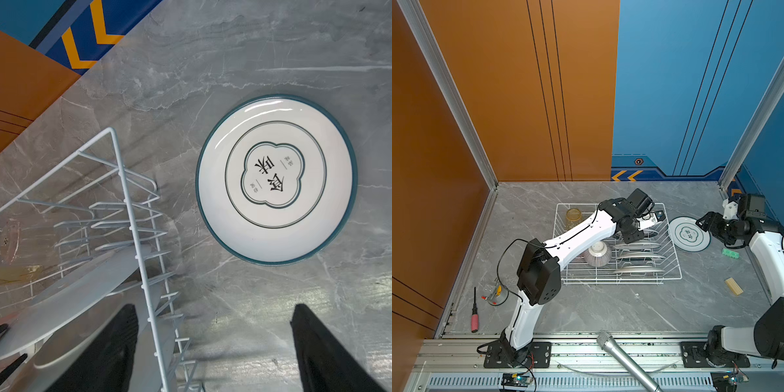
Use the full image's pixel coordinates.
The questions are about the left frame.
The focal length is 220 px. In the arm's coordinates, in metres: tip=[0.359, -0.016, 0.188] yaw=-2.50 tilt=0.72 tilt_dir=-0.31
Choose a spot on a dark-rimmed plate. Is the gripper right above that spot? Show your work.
Dark-rimmed plate: at (275, 178)
Where the gripper would land: (283, 252)
Offset right in the image ≈ -0.009 m
Offset up in the image ≈ 0.079 m
Image right, in the arm's axes = (cos(yaw), sin(yaw)) = (cos(-2.50), sin(-2.50)) = (-0.801, -0.598)
Image up, in the arm's axes = (-sin(yaw), cos(yaw)) = (0.598, -0.801)
Move = offset right * image right + offset up * image up = -0.009 * (-0.801, -0.598) + 0.079 * (0.598, -0.801) = (0.054, -0.058) m
New position = tip + move = (0.359, -0.016) + (0.054, -0.058) = (0.413, -0.074) m
Distance to move = sqrt(0.054^2 + (-0.058)^2) = 0.079 m
Lined up (within 0.02 m)? 0.079 >= 0.02, so no
